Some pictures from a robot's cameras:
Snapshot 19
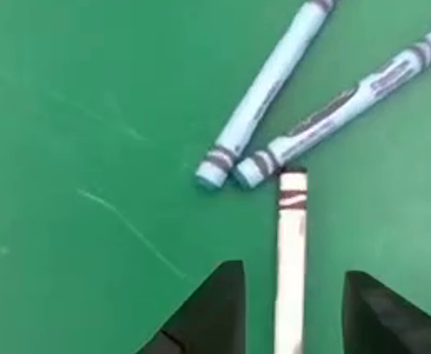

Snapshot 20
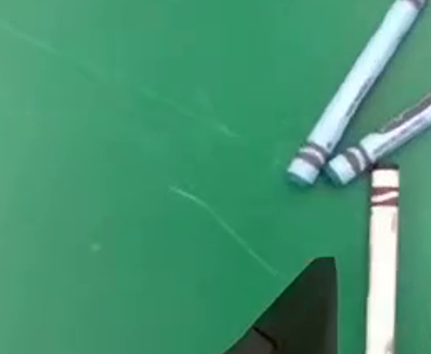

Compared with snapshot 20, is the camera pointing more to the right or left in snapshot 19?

right

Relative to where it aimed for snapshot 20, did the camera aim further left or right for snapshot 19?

right

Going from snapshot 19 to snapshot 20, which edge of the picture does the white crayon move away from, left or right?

left

